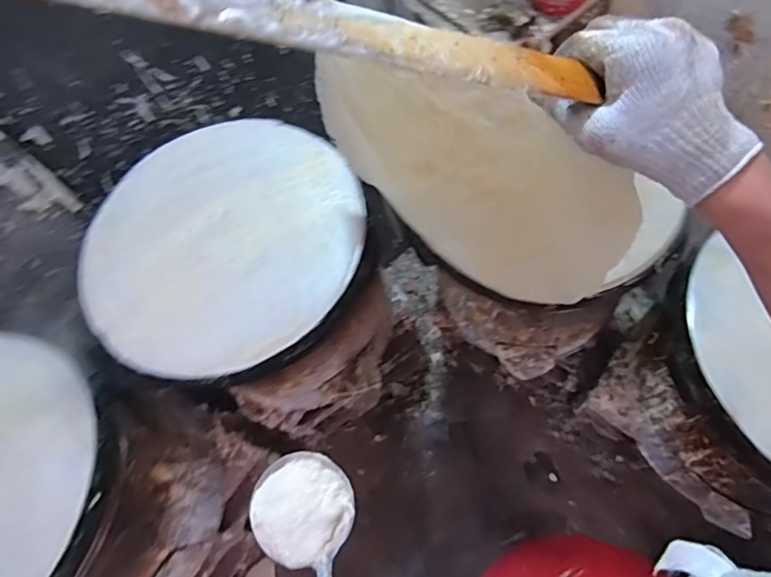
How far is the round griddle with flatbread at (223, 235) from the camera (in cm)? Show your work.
Edge pixels: (79, 250), (364, 250)
Actual size ≈ 39.5 cm
Size in pixels = 364 − 79 = 285 px
Focal length ≈ 510 px
Depth = focal length × actual size ÷ size in pixels = 510 × 39.5 ÷ 285 = 70.7 cm
